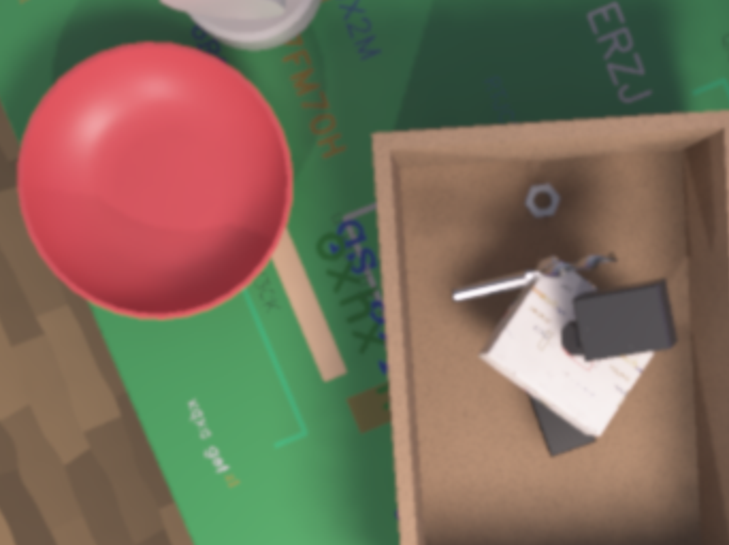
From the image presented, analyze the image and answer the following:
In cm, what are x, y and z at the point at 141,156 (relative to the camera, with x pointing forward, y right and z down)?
(75.6, -14.2, -7.4)

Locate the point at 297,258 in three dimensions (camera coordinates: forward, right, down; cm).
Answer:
(75.3, -4.3, -0.9)

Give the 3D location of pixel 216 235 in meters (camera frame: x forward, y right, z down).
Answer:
(0.753, -0.095, -0.024)

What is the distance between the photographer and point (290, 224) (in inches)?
29.65

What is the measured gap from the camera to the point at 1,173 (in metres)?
1.618

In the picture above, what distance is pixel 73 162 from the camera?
29.59 inches

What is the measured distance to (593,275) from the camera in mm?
735

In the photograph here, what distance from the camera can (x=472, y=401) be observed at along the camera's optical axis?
2.431 ft

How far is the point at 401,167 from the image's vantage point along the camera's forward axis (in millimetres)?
736

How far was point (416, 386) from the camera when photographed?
74.4 centimetres

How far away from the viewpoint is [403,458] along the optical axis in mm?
628

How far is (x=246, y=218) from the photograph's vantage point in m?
0.747
